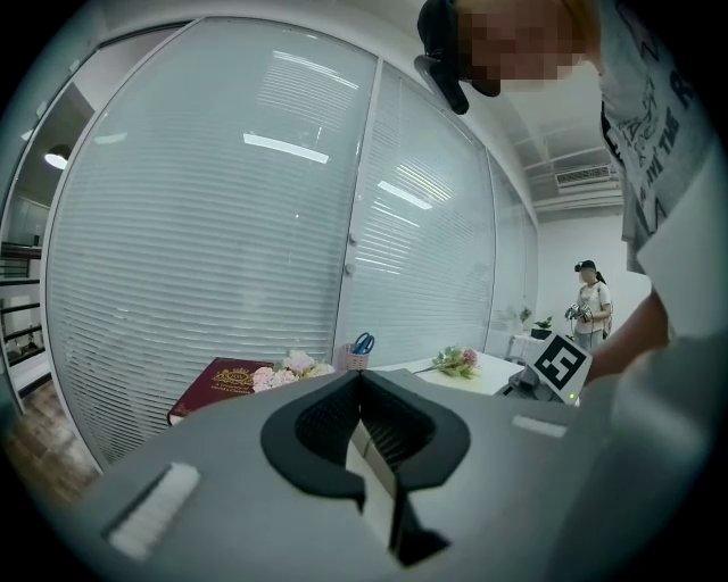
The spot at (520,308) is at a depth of 146.8 centimeters.
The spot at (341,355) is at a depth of 46.2 centimeters.
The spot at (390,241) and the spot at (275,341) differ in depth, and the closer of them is the spot at (275,341).
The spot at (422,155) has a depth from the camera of 66.9 centimeters.
